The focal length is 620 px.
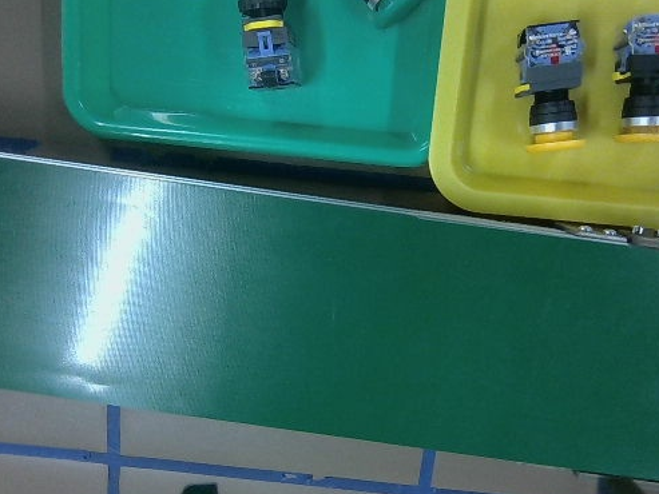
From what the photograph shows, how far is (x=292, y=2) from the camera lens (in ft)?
1.360

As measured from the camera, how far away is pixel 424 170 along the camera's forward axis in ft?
1.400

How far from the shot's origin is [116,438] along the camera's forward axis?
489mm

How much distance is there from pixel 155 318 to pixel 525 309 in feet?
0.759

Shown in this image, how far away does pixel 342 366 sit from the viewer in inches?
15.34

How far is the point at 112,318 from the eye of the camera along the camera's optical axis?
0.399 metres

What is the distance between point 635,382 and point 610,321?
0.045 metres

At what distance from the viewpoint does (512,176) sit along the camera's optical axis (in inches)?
16.58

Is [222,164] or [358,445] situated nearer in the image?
[222,164]

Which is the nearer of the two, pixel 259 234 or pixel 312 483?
pixel 259 234

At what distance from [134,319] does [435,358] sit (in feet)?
0.629

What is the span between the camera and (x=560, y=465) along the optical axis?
1.272 feet

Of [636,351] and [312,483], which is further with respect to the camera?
[312,483]

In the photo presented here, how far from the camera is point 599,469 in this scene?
386mm

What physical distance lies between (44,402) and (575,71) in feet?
1.484

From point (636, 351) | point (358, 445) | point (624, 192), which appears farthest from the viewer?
point (358, 445)

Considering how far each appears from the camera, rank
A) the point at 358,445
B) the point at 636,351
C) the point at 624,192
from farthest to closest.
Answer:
the point at 358,445, the point at 624,192, the point at 636,351

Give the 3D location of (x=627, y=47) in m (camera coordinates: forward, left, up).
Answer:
(0.379, -0.186, 0.125)

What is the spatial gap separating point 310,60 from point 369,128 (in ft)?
0.196

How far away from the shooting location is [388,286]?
0.376 metres

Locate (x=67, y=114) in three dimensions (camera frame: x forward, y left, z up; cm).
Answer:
(44.3, 18.2, 9.2)

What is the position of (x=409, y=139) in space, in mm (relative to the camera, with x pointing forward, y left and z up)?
(415, -54, 72)

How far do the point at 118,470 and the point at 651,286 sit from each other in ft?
1.362
